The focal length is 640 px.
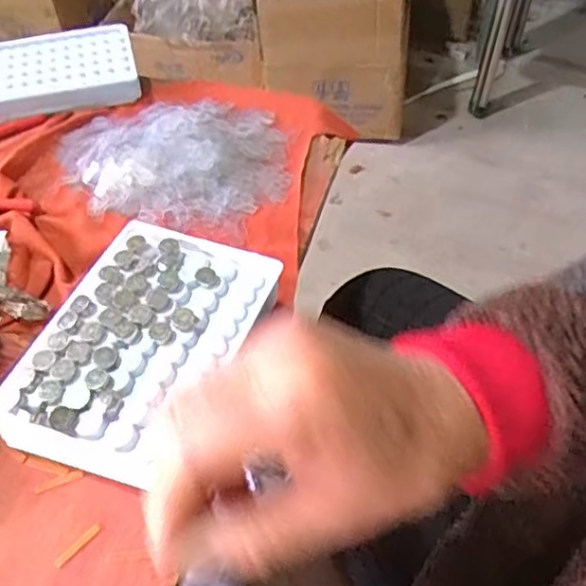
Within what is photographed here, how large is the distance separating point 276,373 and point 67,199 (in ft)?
0.966

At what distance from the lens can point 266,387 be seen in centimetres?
20.4

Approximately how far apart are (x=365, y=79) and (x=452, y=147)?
246 millimetres

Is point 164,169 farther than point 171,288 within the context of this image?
Yes

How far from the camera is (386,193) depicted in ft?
4.135

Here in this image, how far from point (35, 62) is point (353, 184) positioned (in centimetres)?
82.3

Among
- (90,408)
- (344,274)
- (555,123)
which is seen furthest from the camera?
(555,123)

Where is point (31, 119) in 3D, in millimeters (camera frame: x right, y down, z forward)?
(-212, -141, 516)

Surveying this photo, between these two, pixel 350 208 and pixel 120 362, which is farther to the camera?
pixel 350 208

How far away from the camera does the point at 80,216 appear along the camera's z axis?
0.427 meters

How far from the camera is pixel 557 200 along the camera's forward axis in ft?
4.054

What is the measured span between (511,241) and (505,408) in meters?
0.994

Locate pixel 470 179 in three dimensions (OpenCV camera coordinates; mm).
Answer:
(357, -229, 1298)

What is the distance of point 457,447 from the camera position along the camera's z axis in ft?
0.751

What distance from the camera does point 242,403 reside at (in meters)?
0.202

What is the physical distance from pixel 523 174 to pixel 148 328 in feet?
3.825

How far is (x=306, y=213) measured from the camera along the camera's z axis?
436 millimetres

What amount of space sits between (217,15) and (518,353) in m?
1.367

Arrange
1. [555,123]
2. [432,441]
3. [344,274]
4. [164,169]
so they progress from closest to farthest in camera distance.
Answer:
[432,441]
[164,169]
[344,274]
[555,123]

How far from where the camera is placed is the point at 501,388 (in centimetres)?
24.4

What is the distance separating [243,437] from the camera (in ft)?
0.646

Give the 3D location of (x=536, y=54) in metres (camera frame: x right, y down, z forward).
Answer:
(0.583, -0.572, 1.535)

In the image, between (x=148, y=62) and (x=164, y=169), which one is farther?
(x=148, y=62)
